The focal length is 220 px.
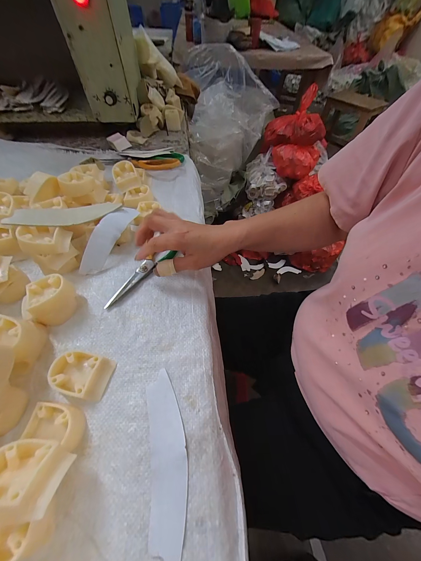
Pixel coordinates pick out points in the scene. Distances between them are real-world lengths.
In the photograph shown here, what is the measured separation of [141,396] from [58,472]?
0.087 metres

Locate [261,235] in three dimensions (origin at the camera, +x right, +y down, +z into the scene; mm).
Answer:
(71, -64, 311)

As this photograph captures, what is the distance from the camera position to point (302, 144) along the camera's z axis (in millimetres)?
1059

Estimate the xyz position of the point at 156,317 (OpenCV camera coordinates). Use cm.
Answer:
(-7.4, 5.1, 30.6)

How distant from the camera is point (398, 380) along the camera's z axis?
0.566ft

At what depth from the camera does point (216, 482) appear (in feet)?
0.696

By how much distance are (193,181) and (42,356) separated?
41.4 cm

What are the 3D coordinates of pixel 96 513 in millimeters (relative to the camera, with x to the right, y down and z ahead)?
(-102, 207, 197)

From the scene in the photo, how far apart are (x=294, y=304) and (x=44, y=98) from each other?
0.747 meters

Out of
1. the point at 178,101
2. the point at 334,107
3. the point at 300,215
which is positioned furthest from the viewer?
the point at 334,107

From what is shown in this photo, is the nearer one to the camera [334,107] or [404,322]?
[404,322]

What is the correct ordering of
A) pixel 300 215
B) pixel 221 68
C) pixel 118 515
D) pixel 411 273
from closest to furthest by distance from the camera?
pixel 411 273 → pixel 118 515 → pixel 300 215 → pixel 221 68

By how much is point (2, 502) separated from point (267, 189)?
122.3 cm

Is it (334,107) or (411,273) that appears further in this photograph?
(334,107)

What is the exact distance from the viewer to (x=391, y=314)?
0.188 metres

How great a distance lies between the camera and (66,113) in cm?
54.6

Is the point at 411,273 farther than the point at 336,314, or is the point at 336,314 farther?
the point at 336,314

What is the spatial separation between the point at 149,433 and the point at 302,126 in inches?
50.07

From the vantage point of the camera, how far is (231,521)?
7.84 inches

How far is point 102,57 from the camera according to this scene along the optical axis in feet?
1.489

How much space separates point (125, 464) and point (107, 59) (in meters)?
0.690

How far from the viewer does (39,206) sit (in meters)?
0.350

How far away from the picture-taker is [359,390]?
207 millimetres
